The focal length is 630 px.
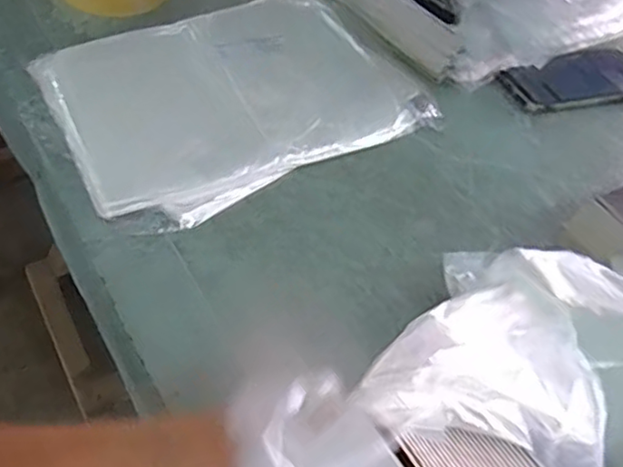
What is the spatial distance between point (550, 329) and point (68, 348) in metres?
0.976

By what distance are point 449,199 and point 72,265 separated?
0.347 metres

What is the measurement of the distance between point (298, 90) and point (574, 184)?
0.273m

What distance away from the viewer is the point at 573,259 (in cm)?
50.9

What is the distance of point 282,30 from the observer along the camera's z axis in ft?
2.290

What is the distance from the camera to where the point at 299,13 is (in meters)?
0.718

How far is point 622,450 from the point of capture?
0.439m

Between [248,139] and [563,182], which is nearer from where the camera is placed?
[248,139]

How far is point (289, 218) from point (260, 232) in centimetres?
3.0

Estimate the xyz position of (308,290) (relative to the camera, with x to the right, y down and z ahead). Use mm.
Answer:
(-6, 44, 517)

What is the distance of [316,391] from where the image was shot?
25.7 cm

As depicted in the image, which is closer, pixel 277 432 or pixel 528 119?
pixel 277 432

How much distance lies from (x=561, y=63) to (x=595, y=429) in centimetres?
61.0

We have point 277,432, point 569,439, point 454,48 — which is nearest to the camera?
point 277,432

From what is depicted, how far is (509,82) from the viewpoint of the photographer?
75.0 centimetres

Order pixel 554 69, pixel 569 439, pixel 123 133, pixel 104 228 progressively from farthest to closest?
pixel 554 69 > pixel 123 133 > pixel 104 228 > pixel 569 439

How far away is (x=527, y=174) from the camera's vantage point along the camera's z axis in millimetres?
667

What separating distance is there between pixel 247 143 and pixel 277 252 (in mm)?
109

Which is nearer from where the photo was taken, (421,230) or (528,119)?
(421,230)

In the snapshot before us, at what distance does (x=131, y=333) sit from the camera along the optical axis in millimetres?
454

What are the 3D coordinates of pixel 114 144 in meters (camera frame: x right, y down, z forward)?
(-0.179, -0.080, 0.544)

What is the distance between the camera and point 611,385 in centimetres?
44.0

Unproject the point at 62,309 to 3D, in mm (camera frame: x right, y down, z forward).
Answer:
(-472, 147, 1131)
